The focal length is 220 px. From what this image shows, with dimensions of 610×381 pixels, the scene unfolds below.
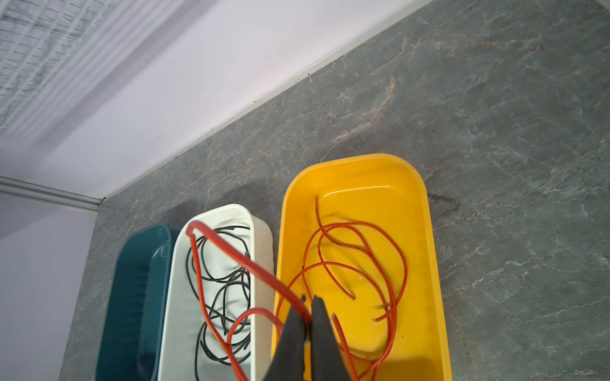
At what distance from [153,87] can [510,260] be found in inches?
24.07

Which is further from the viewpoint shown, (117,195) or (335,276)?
(117,195)

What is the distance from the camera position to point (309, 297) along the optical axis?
29.2 centimetres

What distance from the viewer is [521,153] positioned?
237 millimetres

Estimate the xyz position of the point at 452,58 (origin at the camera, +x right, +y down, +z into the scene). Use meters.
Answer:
(0.206, -0.172, 0.302)

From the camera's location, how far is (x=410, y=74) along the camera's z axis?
324 millimetres

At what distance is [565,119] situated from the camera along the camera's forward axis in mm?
228

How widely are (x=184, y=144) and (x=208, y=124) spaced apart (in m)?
0.087

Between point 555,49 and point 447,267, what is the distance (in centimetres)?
26.9

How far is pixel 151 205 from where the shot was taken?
0.557 m

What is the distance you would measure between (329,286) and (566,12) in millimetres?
421

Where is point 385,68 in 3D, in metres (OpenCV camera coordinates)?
(0.129, -0.183, 0.348)

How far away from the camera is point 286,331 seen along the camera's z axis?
2.84 inches

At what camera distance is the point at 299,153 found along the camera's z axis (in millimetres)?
380

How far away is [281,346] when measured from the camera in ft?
0.216

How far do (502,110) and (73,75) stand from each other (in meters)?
0.679

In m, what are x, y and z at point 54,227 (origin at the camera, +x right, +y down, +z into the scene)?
(-0.727, 0.099, 0.647)

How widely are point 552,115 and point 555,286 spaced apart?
0.545ft

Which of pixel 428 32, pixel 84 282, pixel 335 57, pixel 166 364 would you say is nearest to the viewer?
pixel 166 364

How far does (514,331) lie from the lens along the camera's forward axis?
204mm

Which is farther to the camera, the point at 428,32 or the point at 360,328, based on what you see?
the point at 428,32

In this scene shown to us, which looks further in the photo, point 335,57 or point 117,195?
point 117,195

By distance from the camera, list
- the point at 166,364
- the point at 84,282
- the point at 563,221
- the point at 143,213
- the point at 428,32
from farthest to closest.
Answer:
the point at 84,282 → the point at 143,213 → the point at 428,32 → the point at 166,364 → the point at 563,221
